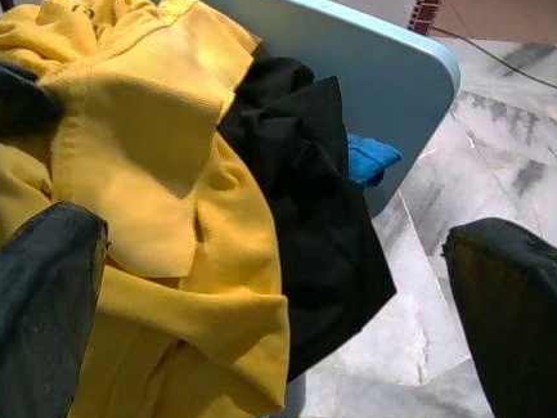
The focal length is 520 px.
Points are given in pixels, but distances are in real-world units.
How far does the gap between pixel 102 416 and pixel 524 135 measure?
4.392ft

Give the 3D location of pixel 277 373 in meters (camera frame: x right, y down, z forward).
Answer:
(-0.001, 0.085, 0.269)

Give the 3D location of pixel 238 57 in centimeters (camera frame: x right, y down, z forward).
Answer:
(-3.2, -11.8, 40.8)

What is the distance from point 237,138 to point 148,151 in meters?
0.071

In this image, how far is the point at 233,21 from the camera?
44.4 centimetres

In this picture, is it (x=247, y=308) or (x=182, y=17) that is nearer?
(x=247, y=308)

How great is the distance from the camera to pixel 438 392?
0.880m

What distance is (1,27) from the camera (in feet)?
1.132

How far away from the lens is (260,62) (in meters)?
0.423

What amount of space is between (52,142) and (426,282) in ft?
2.933

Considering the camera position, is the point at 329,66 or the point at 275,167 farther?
the point at 329,66

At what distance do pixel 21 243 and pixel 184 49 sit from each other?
0.863 feet

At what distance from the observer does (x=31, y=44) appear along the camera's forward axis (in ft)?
1.030

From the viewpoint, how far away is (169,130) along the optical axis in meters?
0.249

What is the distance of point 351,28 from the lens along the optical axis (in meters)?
0.412

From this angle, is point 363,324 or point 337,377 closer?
point 363,324

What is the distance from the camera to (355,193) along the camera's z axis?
0.297m

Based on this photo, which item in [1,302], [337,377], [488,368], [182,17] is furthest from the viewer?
[337,377]

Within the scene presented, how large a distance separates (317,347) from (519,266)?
22.9cm

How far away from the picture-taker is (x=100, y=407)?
255 mm

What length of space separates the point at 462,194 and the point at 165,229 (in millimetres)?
1058

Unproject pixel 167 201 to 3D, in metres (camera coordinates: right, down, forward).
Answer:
(-0.055, -0.004, 0.257)

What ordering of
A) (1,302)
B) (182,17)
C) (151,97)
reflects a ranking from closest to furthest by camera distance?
(1,302) < (151,97) < (182,17)
